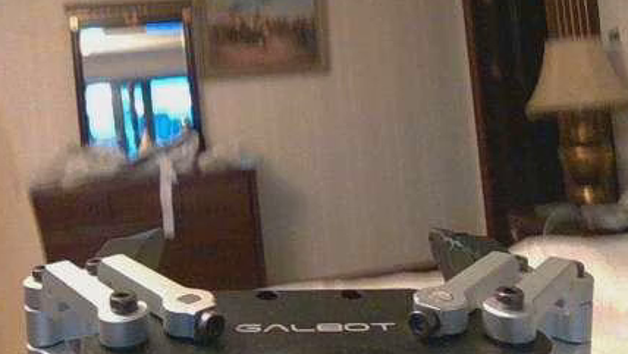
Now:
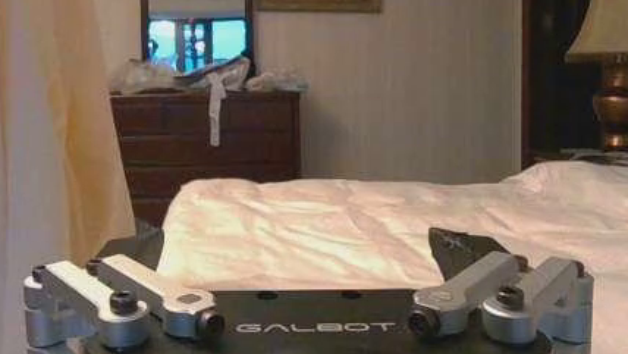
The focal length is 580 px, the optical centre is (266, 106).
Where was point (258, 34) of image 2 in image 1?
[205, 105]
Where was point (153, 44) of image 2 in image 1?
[90, 122]
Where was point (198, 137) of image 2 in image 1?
[150, 225]
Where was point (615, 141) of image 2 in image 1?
[586, 194]
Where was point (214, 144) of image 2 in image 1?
[168, 232]
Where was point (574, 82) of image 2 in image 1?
[528, 128]
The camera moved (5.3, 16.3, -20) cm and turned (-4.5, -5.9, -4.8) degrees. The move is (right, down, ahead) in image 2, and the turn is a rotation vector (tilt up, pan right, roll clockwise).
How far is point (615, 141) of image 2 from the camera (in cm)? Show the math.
Same point in image 1: (586, 194)
Lens distortion: small
Corrected for the turn = (586, 194) rotated by (4.5, 5.9, 4.8) degrees = (657, 182)
Parallax in x = 657 - 615 = 42 px
Pixels from centre = 657 - 266 = 391 px
Depth = (focal length × move right - pixels from centre × move ahead) / parallax = (580 × 5.3 - 391 × (-20)) / 42 = (3074 - (-7820)) / 42 = 10894 / 42 = 259.4 cm
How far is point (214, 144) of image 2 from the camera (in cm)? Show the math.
Same point in image 1: (168, 232)
Lens distortion: small
Corrected for the turn = (168, 232) rotated by (4.5, 5.9, 4.8) degrees = (221, 178)
Parallax in y = 178 - 144 = 34 px
Pixels from centre = 178 - 106 = 72 px
Depth = (focal length × move down - pixels from centre × move ahead) / parallax = (580 × 16.3 - 72 × (-20)) / 34 = (9454 - (-1440)) / 34 = 10894 / 34 = 320.4 cm
